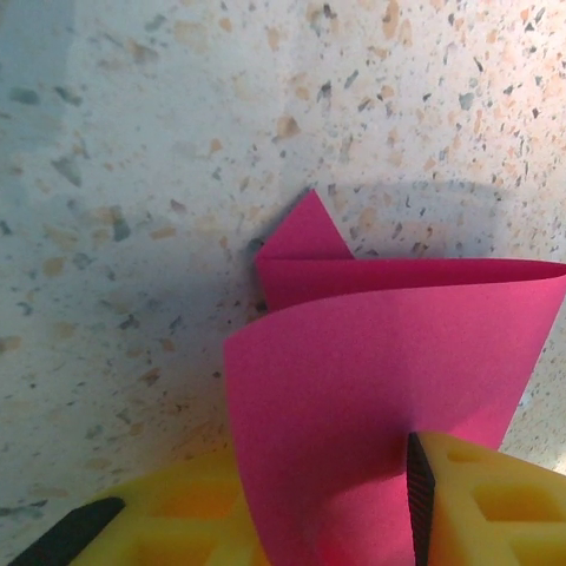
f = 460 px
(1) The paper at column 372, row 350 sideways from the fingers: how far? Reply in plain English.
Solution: About 2 millimetres right, I think.
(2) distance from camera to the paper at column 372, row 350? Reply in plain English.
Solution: Maybe 77 millimetres.
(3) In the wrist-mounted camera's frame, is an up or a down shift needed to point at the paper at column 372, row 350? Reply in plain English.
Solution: Looks like up.
